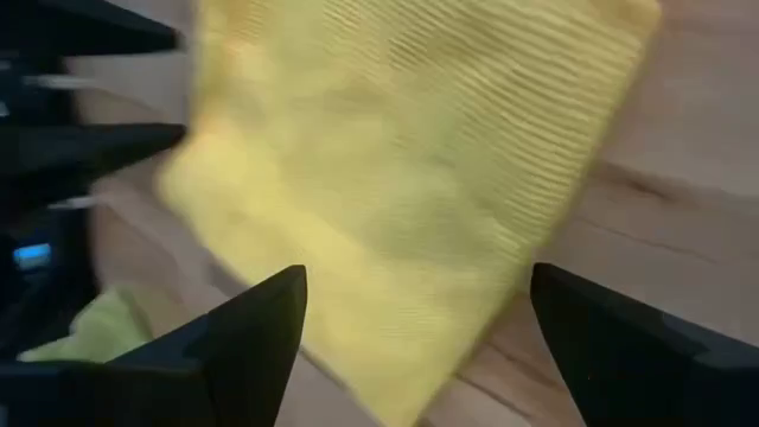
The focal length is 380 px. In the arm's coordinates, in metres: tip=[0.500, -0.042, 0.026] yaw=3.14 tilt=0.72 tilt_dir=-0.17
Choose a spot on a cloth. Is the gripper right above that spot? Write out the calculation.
Cloth: at (403, 178)
Going straight down, the gripper lands at: (465, 257)
Error right in the picture ≈ -0.025 m
Error up in the picture ≈ 0.024 m
Picture right, in the arm's axes = (cos(yaw), sin(yaw)) = (cos(3.14), sin(3.14)) = (-1.000, 0.002)
Picture up, in the arm's axes = (-sin(yaw), cos(yaw)) = (-0.002, -1.000)
Move = error right × picture right + error up × picture up = -0.025 × (-1.000, 0.002) + 0.024 × (-0.002, -1.000) = (0.025, -0.024) m
Goal = tip + move = (0.500, -0.042) + (0.025, -0.024) = (0.525, -0.066) m
Length of the move = √(0.025² + (-0.024)²) = 0.035 m
Lined up (within 0.02 m)? 0.035 ≥ 0.02, so no
